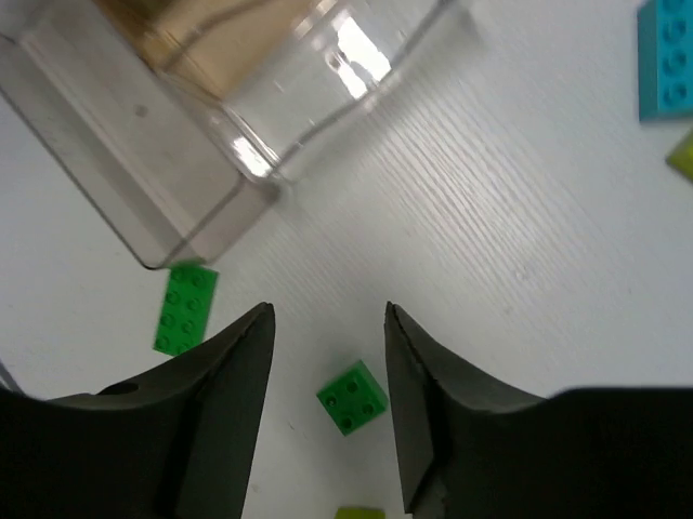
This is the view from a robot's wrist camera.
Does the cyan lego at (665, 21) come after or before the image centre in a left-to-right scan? after
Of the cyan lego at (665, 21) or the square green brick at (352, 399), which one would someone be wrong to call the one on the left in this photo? the cyan lego
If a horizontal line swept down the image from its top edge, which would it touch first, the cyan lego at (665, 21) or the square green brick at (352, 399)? the cyan lego
